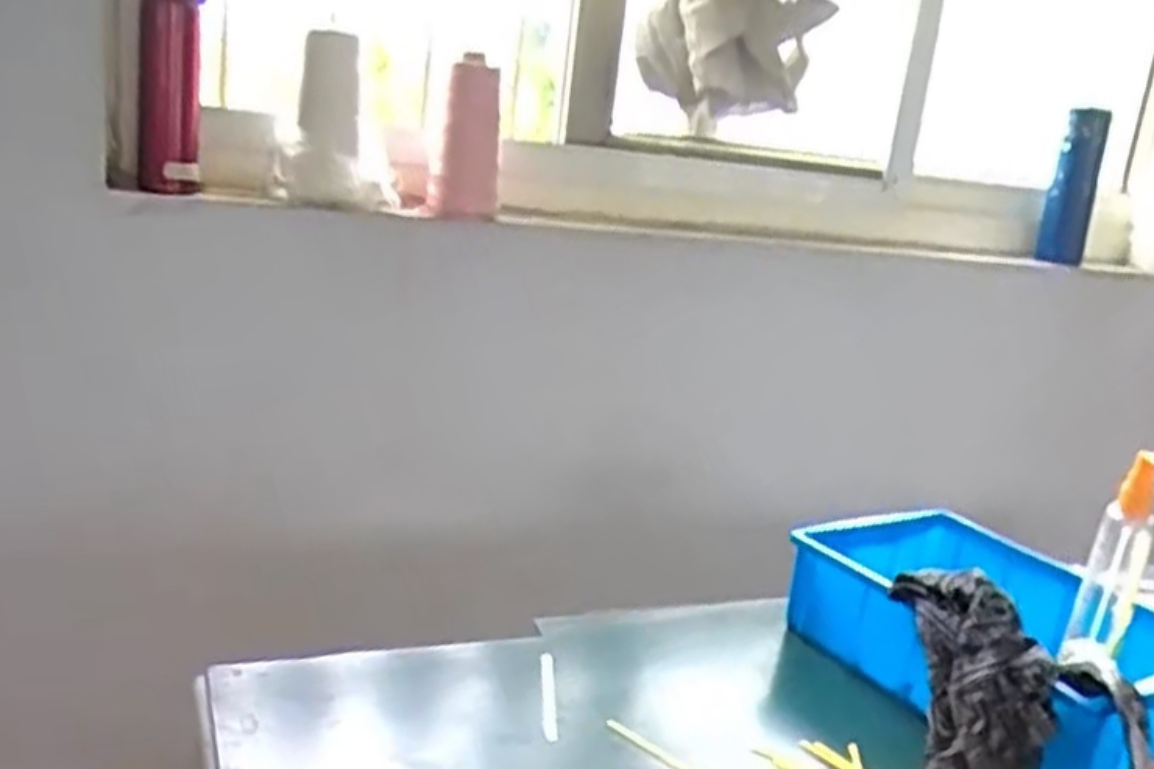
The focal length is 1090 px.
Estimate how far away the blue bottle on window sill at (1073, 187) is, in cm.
155.8
